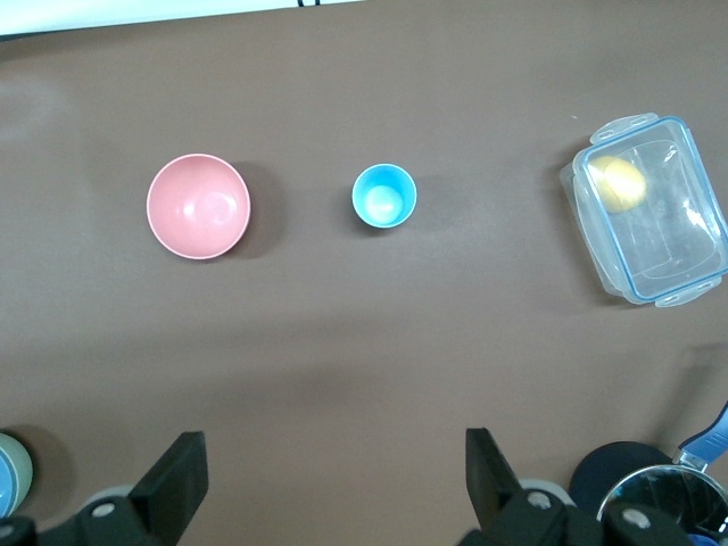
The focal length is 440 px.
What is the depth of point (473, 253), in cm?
60.4
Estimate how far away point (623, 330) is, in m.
0.599
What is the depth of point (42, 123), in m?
0.623
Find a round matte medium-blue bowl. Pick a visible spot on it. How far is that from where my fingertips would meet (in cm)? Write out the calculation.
Where the fingertips would meet: at (337, 435), depth: about 16.4 cm
Round matte medium-blue bowl: at (385, 190), depth: about 59.5 cm
Forward = object depth - fingertip depth = 59.5 - 16.4 = 43.1 cm
Right of the fingertips: about 3.5 cm
Down from the fingertips: about -17.3 cm
Straight-line distance = sqrt(forward^2 + right^2 + down^2) = sqrt(43.1^2 + 3.5^2 + (-17.3)^2) = 46.6 cm
